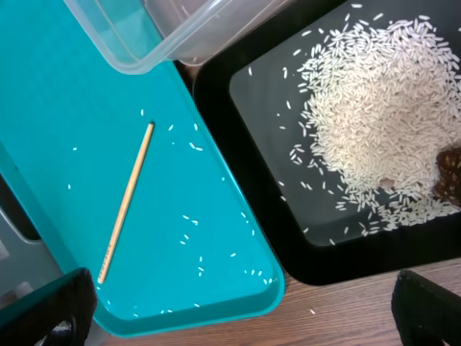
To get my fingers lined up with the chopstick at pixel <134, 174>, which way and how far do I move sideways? That's 11.3 cm left.
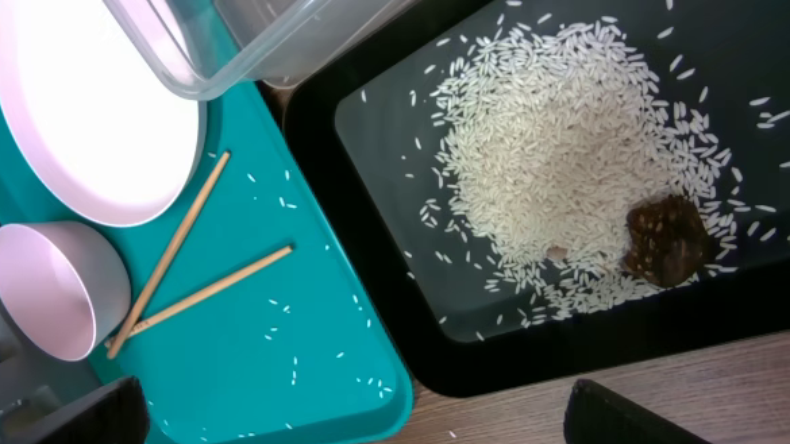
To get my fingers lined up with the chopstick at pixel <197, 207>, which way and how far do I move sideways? That's 11.1 cm left.
